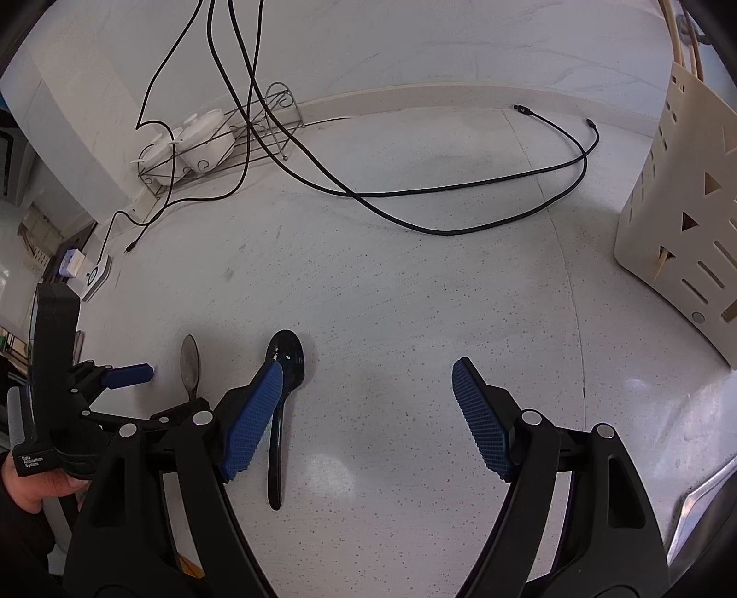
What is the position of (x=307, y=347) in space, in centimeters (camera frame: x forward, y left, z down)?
(19.7, 4.2, 4.1)

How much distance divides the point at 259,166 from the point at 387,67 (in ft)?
0.742

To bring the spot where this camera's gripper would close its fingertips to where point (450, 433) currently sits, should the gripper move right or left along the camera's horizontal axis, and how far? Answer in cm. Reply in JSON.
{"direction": "right", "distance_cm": 4.8}

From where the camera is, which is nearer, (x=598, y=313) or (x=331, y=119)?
(x=598, y=313)

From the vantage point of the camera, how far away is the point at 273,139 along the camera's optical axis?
0.378m

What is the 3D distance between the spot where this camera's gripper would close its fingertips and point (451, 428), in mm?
69

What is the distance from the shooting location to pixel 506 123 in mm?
283

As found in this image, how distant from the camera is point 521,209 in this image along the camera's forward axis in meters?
0.213

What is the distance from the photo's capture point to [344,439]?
0.520ft

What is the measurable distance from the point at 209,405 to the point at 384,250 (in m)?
0.191

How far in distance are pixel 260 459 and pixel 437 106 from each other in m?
0.447

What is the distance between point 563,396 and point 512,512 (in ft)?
0.443

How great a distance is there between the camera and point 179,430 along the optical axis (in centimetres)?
6.2

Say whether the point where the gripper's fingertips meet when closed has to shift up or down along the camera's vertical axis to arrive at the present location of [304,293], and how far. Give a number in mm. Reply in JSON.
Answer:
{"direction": "up", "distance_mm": 34}

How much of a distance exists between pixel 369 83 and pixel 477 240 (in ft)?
0.948

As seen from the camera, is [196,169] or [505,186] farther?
[196,169]

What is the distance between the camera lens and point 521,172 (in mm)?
235

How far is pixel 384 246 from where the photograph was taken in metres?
0.225

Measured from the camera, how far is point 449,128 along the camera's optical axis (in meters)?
0.296

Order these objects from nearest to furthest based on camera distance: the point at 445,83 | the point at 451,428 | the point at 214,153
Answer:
the point at 451,428
the point at 445,83
the point at 214,153

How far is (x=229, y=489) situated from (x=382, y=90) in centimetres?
47.2

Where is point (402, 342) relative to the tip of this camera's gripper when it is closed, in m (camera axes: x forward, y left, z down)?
(0.053, -0.023, -0.003)

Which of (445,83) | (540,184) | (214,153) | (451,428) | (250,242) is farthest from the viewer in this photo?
(214,153)

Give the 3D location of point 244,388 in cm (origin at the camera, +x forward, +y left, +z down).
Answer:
(8.7, 4.2, 3.4)

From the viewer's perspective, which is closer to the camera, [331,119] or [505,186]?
[505,186]

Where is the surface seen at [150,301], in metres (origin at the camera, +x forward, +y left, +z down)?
(0.273, 0.265, 0.013)

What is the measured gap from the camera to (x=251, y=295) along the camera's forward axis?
234 millimetres
